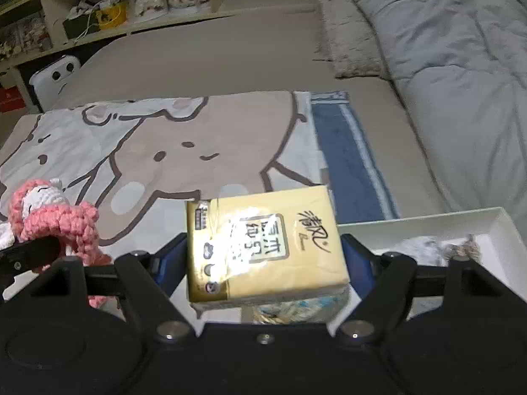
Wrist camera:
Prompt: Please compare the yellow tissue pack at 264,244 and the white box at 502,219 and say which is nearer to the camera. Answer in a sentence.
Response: Of the yellow tissue pack at 264,244 and the white box at 502,219, the one in front from the camera's view is the yellow tissue pack.

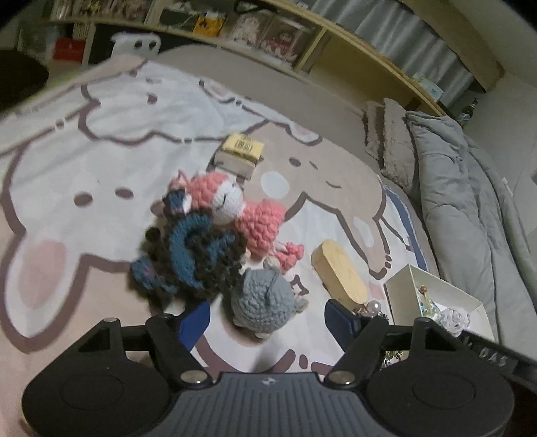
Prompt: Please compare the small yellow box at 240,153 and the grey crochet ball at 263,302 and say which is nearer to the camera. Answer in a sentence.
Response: Of the small yellow box at 240,153 and the grey crochet ball at 263,302, the one in front from the camera's view is the grey crochet ball.

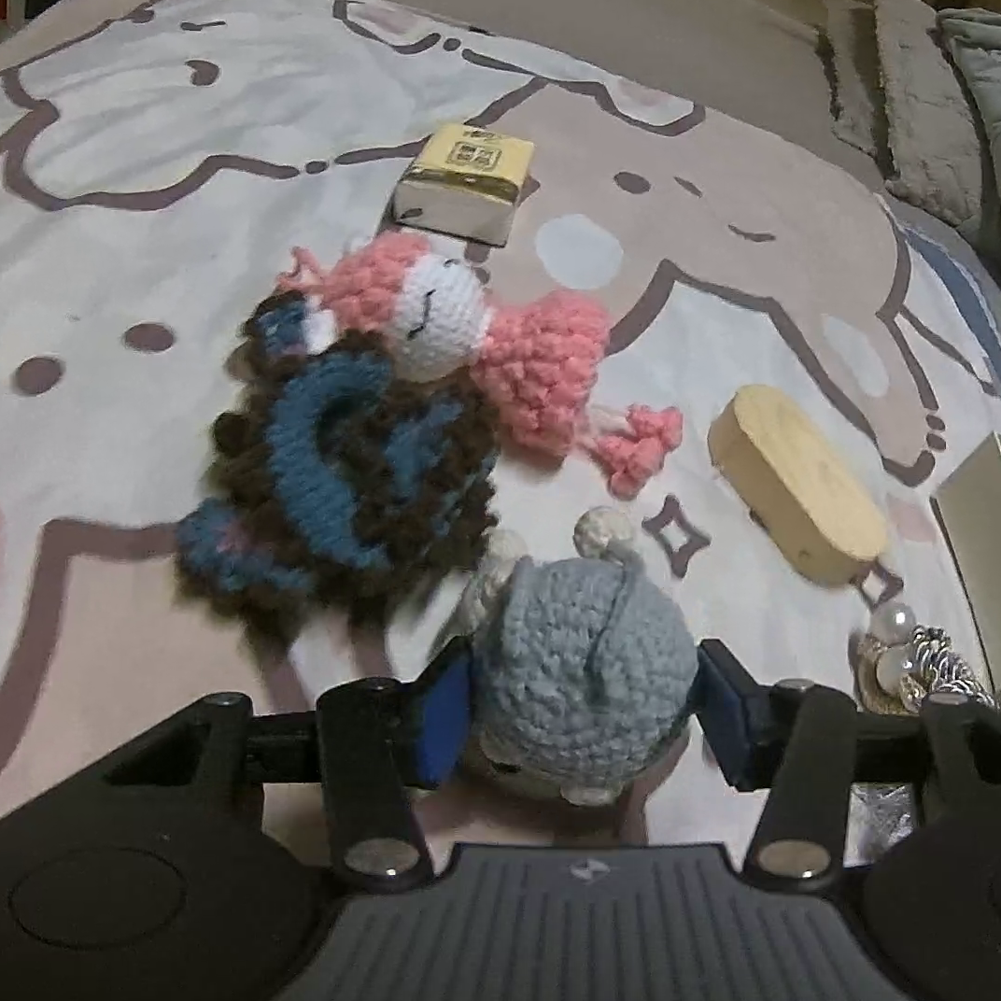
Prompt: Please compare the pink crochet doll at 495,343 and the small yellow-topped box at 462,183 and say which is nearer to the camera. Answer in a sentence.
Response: Of the pink crochet doll at 495,343 and the small yellow-topped box at 462,183, the one in front from the camera's view is the pink crochet doll.

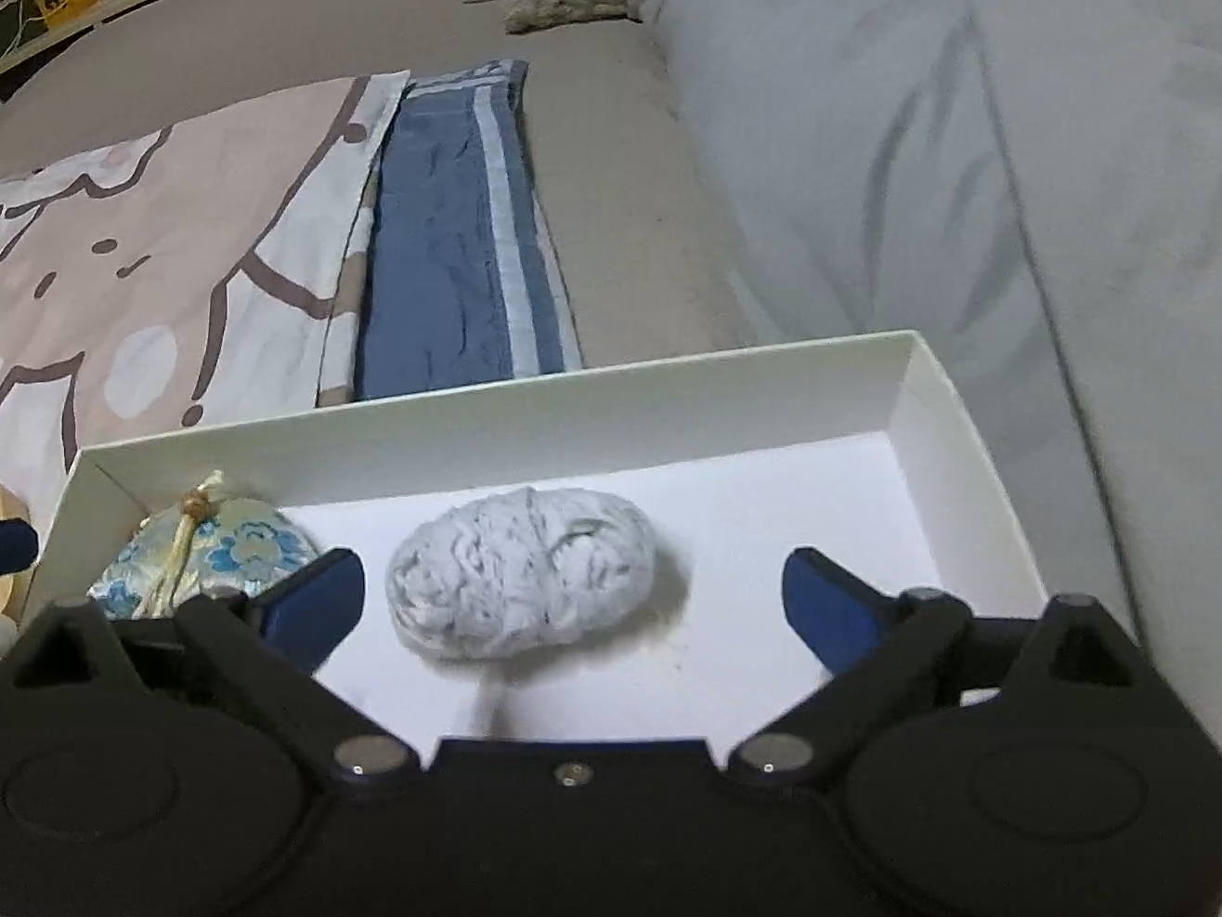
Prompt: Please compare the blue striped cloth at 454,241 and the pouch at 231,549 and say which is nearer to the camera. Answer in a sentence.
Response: Of the blue striped cloth at 454,241 and the pouch at 231,549, the one in front from the camera's view is the pouch.

